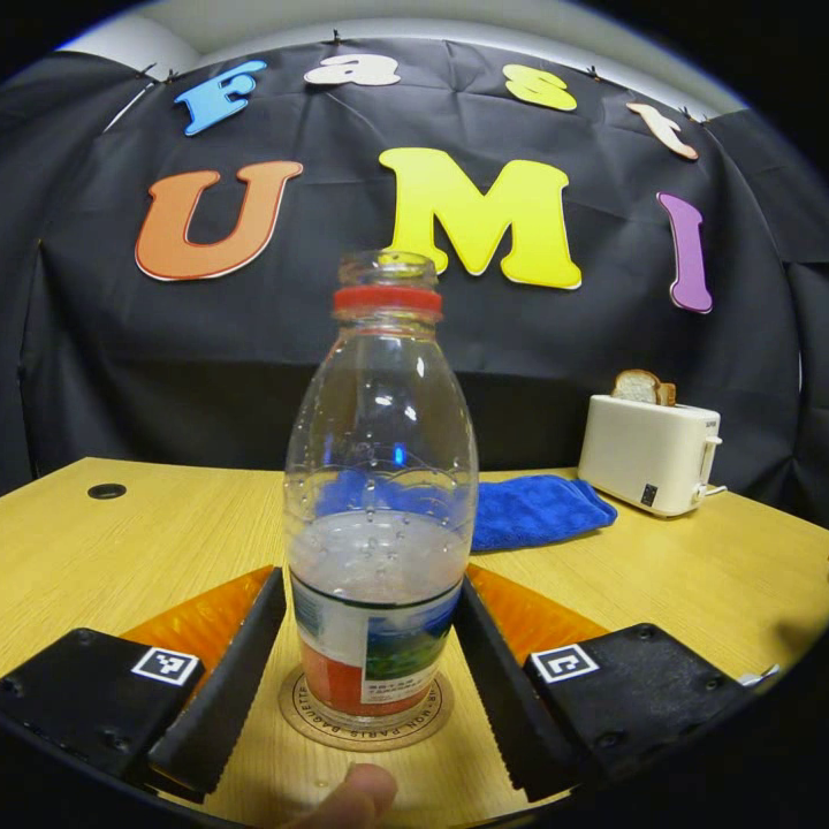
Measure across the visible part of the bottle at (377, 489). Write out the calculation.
True size ≈ 5.6 cm
Edge pixels: (285, 482), (476, 498)
Size in the image = √((476 − 285)² + (498 − 482)²) = 192 px
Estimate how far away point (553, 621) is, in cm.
8.8
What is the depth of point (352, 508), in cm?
9.4
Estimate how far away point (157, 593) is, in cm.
20.1
